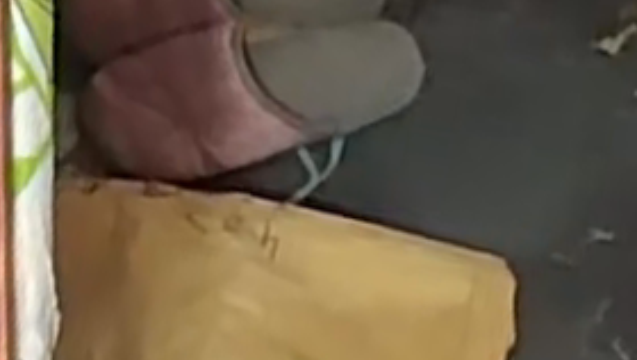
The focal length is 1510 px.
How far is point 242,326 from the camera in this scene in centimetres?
102.2

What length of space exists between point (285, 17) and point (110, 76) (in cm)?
15.4

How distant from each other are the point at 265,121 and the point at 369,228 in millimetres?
132

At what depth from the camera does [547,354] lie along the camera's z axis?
1.199 m

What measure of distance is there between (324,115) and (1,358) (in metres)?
0.864

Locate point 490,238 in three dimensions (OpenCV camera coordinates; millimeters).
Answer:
(137, 47, 1233)

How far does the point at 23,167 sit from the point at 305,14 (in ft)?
2.729

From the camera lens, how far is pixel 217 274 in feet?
3.463

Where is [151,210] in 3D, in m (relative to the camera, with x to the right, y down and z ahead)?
(-0.122, 0.022, 1.100)

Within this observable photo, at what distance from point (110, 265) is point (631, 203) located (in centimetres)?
45.0

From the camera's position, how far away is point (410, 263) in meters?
1.132

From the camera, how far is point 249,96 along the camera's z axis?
1205 mm

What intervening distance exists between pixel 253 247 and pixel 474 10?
34.3 centimetres

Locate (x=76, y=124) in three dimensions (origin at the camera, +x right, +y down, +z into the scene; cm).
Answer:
(-20.2, -4.7, 125.3)

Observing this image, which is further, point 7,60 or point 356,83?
point 356,83

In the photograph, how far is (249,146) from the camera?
1.227 metres

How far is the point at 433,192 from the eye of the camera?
124.1 centimetres

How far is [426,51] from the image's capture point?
1.298m

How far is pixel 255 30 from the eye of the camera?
1.253 meters
